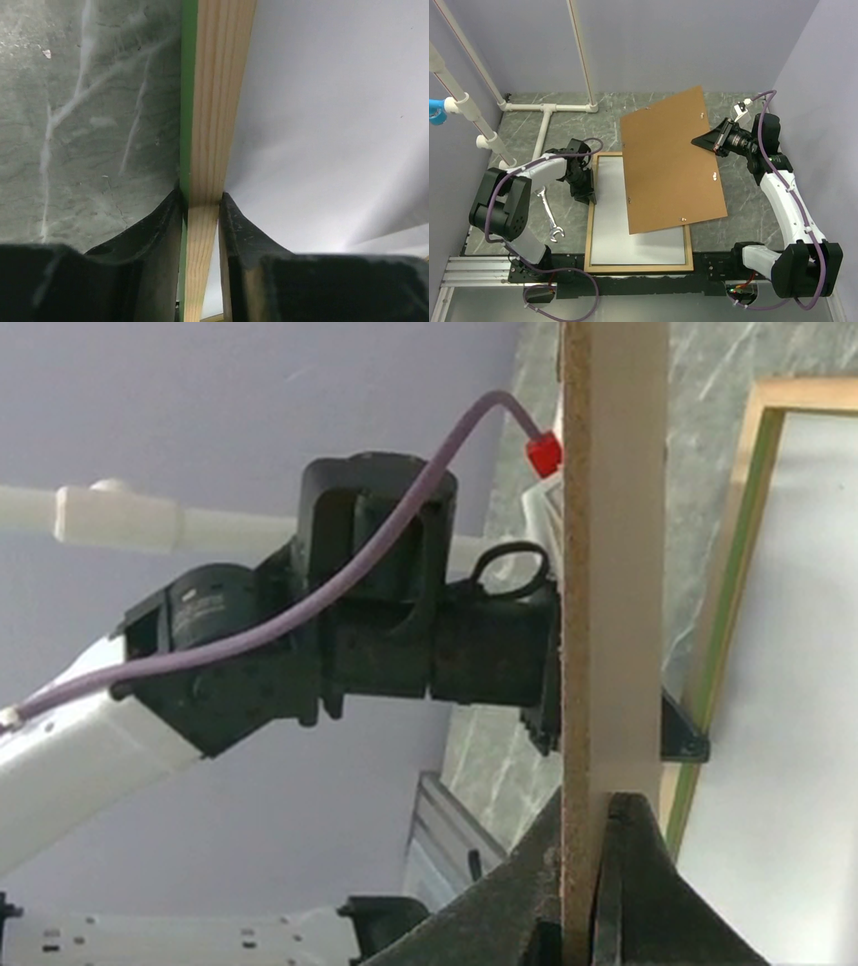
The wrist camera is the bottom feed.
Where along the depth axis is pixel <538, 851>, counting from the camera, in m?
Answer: 0.112
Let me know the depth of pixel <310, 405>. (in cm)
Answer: 85.9
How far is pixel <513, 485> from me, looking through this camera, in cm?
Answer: 84.7
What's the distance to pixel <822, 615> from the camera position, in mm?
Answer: 458
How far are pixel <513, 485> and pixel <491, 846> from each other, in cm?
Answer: 30.8
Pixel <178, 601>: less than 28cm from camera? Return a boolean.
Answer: False
